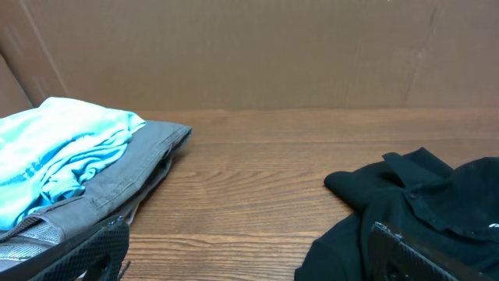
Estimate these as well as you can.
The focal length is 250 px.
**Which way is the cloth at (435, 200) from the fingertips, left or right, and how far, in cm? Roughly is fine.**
Maybe 24 cm right.

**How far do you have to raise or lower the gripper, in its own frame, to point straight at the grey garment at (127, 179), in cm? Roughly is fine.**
Go 10 cm down.

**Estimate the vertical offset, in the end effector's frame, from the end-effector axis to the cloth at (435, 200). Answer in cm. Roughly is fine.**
It's 13 cm down.

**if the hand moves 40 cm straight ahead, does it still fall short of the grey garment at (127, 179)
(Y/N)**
N

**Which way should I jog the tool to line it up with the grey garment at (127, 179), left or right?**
Left, no doubt.

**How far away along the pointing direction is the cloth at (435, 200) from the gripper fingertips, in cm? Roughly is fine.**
I'd say 18 cm.

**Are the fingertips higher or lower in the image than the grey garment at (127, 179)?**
The fingertips are lower in the image.

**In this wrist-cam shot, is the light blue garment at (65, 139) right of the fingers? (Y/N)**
N

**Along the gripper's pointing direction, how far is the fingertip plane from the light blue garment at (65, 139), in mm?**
Something like 205 mm.

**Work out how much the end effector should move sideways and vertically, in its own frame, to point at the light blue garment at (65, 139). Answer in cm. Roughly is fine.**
Shift 23 cm left and 6 cm down.

